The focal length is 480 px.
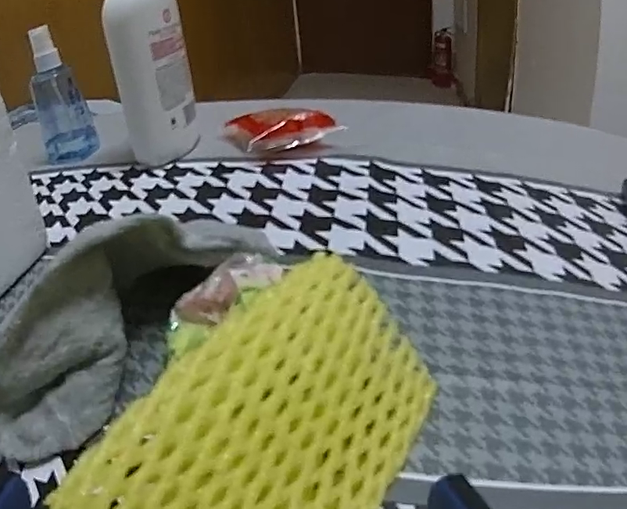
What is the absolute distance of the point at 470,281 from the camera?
0.726 ft

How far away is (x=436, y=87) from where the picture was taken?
339.6cm

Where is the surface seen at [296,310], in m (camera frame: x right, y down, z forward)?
(-0.005, 0.016, 0.135)

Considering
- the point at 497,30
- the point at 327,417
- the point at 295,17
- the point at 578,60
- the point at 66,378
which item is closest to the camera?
the point at 327,417

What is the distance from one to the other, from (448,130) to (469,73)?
109.60 inches

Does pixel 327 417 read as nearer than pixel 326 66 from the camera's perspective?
Yes

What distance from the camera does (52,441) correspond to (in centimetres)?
14.1

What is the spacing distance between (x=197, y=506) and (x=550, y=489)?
0.114 meters

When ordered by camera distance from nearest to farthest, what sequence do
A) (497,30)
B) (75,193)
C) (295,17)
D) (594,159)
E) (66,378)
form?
(66,378) < (75,193) < (594,159) < (497,30) < (295,17)

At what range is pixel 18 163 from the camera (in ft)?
0.744

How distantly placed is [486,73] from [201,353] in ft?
9.270

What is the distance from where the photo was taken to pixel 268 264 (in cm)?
18.6

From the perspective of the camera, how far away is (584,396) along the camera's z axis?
16.3 cm

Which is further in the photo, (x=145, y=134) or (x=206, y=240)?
(x=145, y=134)

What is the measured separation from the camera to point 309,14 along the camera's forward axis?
348.4cm

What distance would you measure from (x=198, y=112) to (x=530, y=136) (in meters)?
0.314

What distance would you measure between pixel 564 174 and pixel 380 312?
0.862ft

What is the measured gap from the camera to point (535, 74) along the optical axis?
153.4cm

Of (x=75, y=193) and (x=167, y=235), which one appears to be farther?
(x=75, y=193)

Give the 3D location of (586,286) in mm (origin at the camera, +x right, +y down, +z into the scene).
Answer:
(143, 10, 220)

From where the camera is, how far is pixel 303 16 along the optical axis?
11.483 feet

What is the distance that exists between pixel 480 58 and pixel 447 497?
283.0cm

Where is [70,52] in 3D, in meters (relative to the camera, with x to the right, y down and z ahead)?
(-0.738, -0.691, 1.314)
